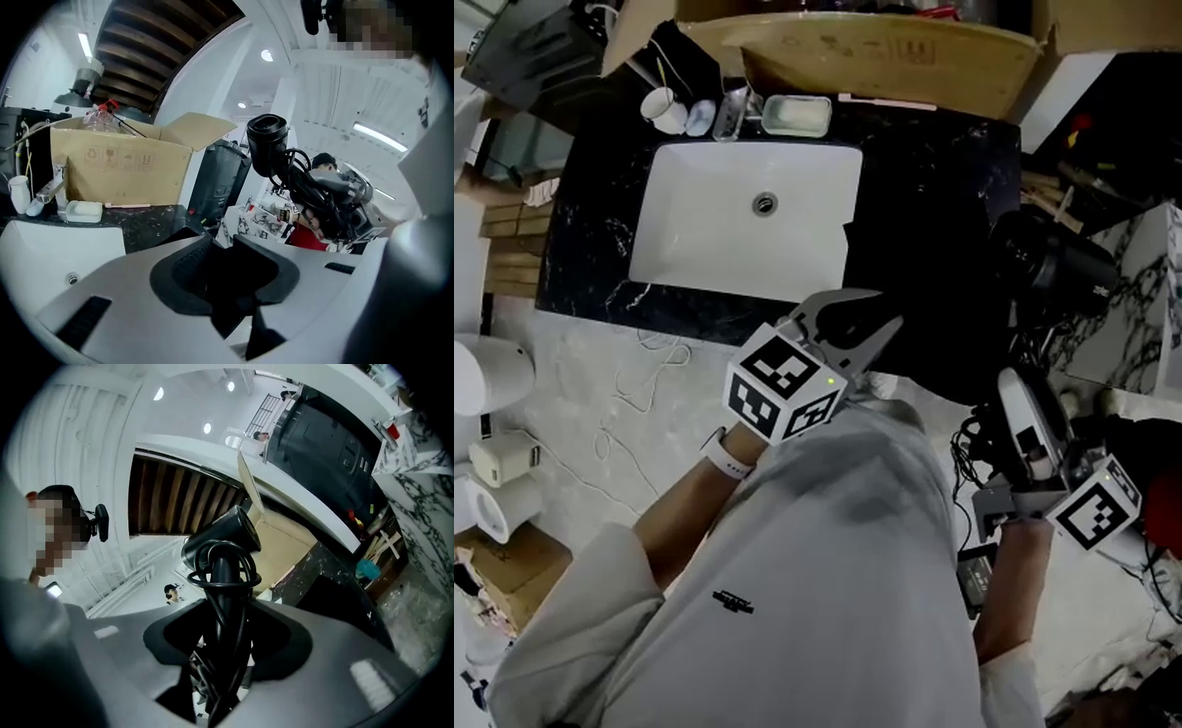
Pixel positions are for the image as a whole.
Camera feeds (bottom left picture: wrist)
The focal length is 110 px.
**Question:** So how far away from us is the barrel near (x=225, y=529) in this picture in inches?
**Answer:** 4.5 inches

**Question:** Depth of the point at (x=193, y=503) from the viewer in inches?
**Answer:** 71.5 inches

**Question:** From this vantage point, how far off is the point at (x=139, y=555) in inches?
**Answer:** 69.7 inches

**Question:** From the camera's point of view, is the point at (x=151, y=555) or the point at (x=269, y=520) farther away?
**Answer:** the point at (x=151, y=555)

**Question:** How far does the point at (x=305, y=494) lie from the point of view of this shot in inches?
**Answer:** 19.7 inches

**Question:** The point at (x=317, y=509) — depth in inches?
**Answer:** 20.1 inches

